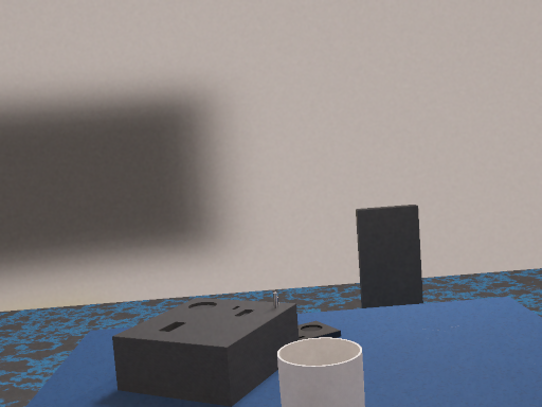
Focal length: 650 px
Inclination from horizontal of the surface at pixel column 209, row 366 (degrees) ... 90
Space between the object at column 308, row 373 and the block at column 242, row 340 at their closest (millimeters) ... 79
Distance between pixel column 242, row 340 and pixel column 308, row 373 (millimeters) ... 157
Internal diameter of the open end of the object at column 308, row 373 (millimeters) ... 77
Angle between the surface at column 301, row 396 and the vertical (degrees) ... 1
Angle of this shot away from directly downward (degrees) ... 84
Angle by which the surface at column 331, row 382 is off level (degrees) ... 90
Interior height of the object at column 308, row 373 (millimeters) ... 75
